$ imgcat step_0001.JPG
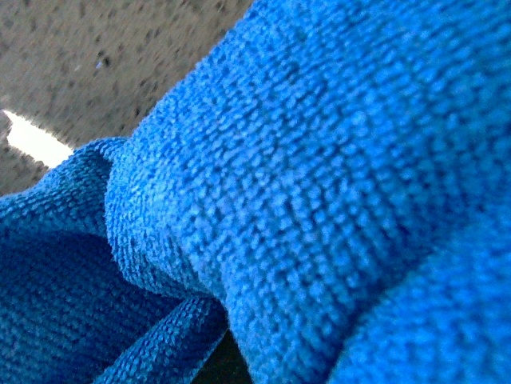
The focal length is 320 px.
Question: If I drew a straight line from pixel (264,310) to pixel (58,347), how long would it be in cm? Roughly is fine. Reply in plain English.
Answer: 5 cm

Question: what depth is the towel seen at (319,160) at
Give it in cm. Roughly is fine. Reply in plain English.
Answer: It's about 5 cm away.

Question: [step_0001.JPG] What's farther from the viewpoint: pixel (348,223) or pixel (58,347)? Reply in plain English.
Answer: Pixel (58,347) lies farther out.

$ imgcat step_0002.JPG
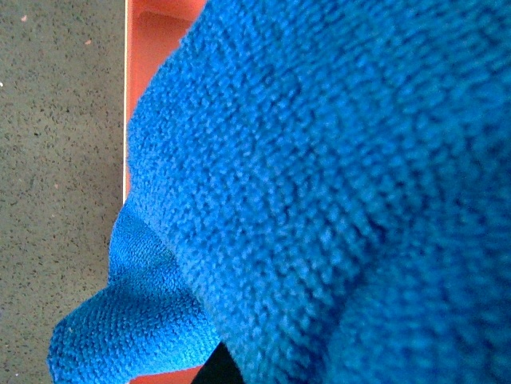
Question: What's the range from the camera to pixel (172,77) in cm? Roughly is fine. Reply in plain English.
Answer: Roughly 7 cm.

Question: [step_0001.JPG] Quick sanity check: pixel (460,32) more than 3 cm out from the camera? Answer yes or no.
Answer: yes

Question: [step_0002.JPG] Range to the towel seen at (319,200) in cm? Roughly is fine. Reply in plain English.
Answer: It's about 6 cm away.

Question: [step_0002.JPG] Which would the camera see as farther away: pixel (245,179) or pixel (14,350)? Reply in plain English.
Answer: Pixel (14,350) lies farther out.

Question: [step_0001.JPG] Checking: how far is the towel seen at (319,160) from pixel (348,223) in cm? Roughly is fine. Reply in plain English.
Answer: They're about 1 cm apart.

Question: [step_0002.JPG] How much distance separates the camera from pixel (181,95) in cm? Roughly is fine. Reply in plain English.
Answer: Approximately 7 cm.

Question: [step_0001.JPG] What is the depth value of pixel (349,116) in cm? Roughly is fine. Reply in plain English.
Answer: About 5 cm from the camera.

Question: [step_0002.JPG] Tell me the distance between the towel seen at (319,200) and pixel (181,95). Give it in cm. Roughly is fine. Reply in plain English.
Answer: Around 4 cm.

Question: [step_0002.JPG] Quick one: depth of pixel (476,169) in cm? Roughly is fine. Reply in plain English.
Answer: Somewhere near 5 cm.

